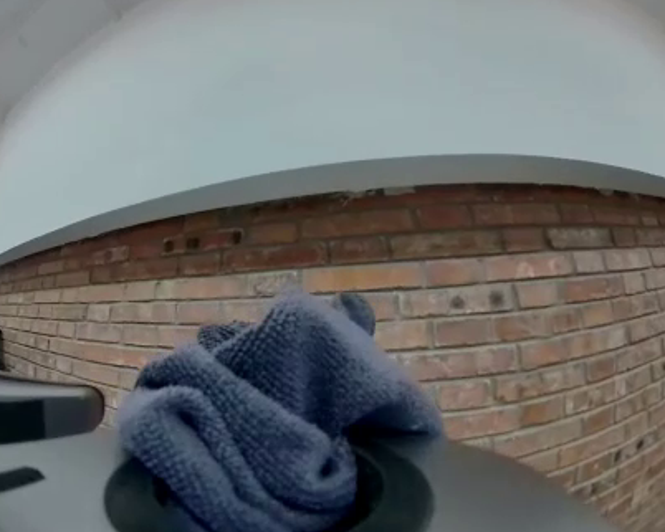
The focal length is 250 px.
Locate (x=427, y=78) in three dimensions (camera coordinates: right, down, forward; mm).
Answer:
(211, -382, 456)

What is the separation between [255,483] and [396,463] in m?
0.04

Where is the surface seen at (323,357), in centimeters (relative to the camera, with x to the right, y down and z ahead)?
(-0.2, 2.8, 7.5)

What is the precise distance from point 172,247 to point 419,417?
2.137 feet

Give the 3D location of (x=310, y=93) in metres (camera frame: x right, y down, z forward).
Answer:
(-0.031, -0.354, 0.461)

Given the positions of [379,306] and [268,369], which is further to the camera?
[379,306]

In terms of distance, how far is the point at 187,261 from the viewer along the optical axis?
0.54 metres

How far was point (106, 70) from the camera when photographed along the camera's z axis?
0.64 m

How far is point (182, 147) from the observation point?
1.487ft

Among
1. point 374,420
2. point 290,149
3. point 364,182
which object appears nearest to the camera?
point 374,420

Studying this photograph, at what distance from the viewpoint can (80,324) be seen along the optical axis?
51.6 centimetres

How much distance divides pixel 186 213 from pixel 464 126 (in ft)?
2.13

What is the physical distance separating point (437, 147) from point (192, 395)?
47.6cm

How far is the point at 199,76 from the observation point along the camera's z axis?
1.705 ft

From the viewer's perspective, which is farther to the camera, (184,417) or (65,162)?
(65,162)

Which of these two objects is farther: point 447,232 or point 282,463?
point 447,232

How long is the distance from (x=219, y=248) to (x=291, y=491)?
1.829ft

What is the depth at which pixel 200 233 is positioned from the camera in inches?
21.81

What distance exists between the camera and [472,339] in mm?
461

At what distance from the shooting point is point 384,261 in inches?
20.05

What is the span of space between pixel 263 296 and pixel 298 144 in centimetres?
30.7

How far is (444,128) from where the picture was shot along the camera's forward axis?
41.9 centimetres

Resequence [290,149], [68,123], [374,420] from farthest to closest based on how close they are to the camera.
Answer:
[68,123]
[290,149]
[374,420]
